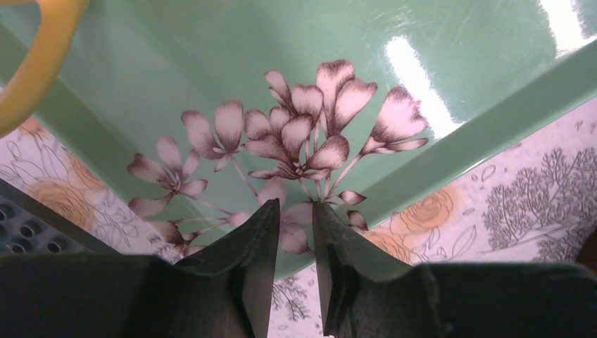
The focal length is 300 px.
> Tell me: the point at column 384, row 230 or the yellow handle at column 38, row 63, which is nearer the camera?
yellow handle at column 38, row 63
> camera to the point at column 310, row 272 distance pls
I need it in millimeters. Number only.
177
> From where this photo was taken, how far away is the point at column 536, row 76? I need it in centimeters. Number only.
12.8
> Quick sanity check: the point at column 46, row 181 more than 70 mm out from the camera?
yes
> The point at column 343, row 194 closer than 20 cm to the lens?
yes
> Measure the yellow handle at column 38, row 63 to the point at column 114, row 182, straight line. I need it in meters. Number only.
0.073
